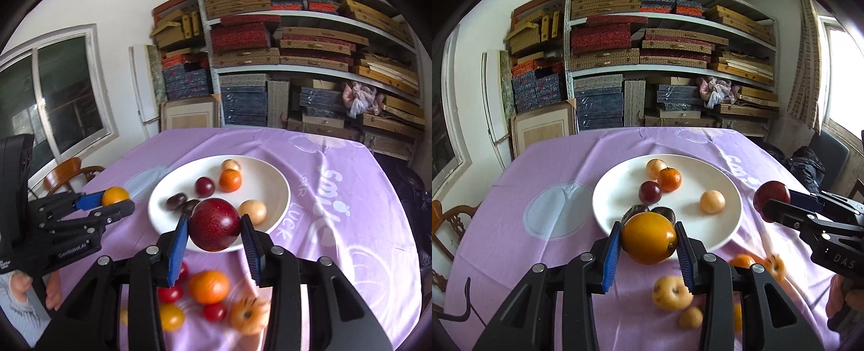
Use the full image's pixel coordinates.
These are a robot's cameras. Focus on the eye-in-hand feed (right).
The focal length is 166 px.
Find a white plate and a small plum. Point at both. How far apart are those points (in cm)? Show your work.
White plate: pixel (702, 167), depth ≈ 35.1 cm
Small plum: pixel (650, 192), depth ≈ 27.4 cm
Difference across the image ≈ 12.5 cm
Depth difference = 35.1 - 27.4 = 7.7 cm
Straight-line distance = √(difference across the image² + depth difference²) = √(12.5² + 7.7²) = 14.7 cm
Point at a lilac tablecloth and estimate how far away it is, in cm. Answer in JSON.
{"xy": [540, 167], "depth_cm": 41.4}
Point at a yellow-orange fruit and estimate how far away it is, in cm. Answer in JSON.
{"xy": [649, 237], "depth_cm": 9.8}
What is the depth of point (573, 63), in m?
0.918
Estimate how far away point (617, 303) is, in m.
0.163
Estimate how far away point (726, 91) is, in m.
1.109
